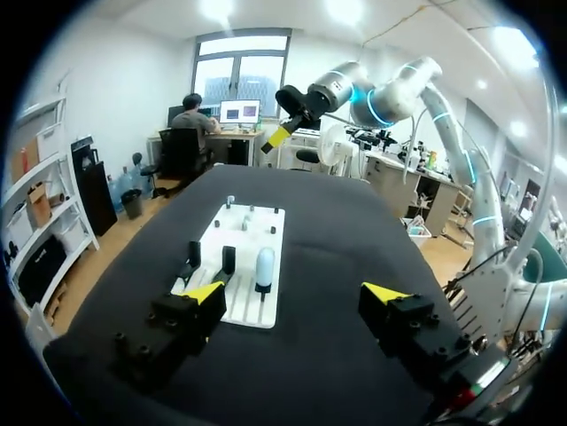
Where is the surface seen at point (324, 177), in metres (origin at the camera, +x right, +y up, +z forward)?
(0.134, 0.159, 0.744)

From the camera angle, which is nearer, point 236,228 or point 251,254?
point 251,254

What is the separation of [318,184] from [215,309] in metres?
0.616

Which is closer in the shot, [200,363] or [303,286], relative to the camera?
[200,363]

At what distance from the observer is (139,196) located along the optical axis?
4.794ft

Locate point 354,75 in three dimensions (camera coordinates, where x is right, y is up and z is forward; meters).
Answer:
(0.161, 0.360, 0.356)

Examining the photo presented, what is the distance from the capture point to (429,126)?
2304 mm

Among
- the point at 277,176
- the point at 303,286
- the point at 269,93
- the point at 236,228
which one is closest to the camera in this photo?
the point at 303,286

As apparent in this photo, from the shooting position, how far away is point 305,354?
0.178 metres

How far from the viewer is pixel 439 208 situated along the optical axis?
57.43 inches

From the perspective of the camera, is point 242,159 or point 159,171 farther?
point 242,159

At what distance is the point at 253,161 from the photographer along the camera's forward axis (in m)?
2.344

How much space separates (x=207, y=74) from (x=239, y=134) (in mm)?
1767

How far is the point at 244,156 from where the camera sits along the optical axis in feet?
7.384

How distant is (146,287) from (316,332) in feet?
0.876

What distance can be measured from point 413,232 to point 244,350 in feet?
5.386

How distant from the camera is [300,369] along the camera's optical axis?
0.160 metres

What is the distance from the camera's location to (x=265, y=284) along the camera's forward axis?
23.3 centimetres

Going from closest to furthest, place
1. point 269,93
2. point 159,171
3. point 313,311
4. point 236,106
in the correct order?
point 313,311 < point 159,171 < point 236,106 < point 269,93

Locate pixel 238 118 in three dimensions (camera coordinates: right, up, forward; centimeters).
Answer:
(-69.8, 129.2, 214.1)

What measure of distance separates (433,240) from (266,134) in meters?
2.612

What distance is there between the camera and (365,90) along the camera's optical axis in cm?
36.1

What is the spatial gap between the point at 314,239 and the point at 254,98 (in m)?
2.961
